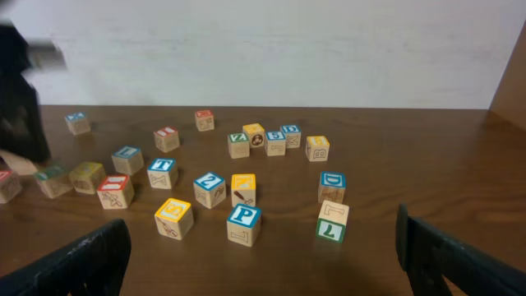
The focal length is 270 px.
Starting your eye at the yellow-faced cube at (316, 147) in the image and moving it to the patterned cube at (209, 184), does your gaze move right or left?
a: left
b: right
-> a
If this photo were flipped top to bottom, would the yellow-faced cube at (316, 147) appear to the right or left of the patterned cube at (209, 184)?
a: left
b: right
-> b
